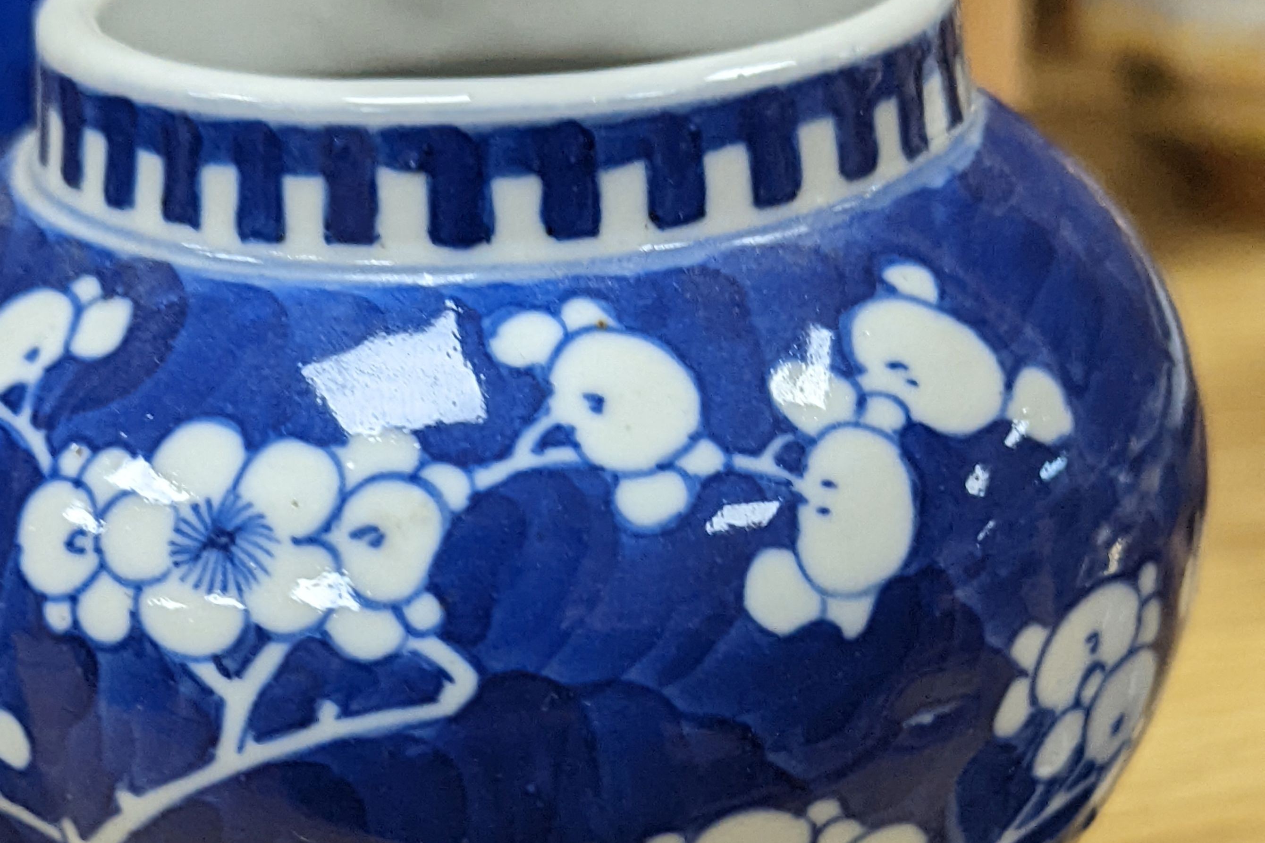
The depth of the vase mouth opening near x=496, y=4 is thirty-three centimetres.
The vase neck near x=500, y=125 appears at a camera distance of twenty-six centimetres.
The depth at point x=637, y=644 is twenty-six centimetres.
